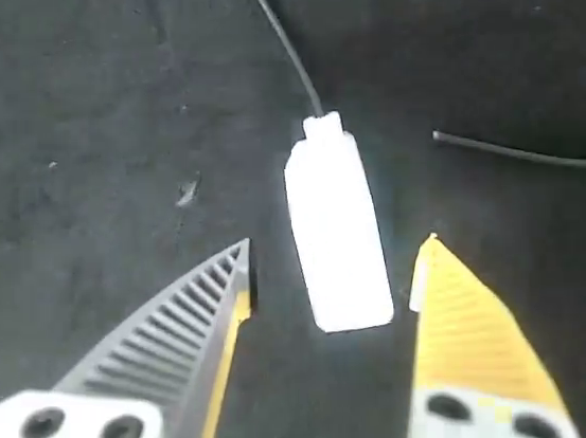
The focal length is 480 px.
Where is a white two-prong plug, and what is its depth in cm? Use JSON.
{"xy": [339, 235], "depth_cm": 11.7}
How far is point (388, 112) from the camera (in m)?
0.134
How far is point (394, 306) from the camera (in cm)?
15.6
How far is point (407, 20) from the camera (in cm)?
12.6
